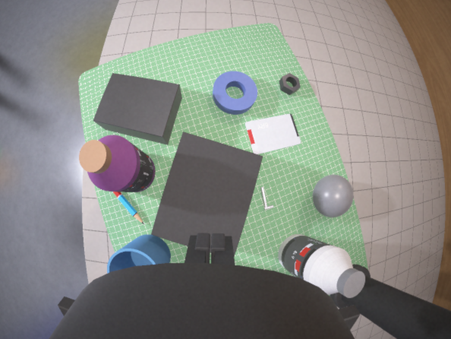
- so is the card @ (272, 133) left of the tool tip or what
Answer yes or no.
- No
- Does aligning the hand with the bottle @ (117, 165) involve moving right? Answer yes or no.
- No
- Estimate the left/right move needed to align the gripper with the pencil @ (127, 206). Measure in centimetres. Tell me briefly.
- The TCP must translate sideways to align with the pencil @ (127, 206), by 12.8 cm left.
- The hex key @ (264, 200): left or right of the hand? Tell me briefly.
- Relative to the gripper, the hex key @ (264, 200) is on the right.
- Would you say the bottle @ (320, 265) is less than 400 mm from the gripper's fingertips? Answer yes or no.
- Yes
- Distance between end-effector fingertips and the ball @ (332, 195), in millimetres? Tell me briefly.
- Measured at the fingertips, my distance to the ball @ (332, 195) is 224 mm.
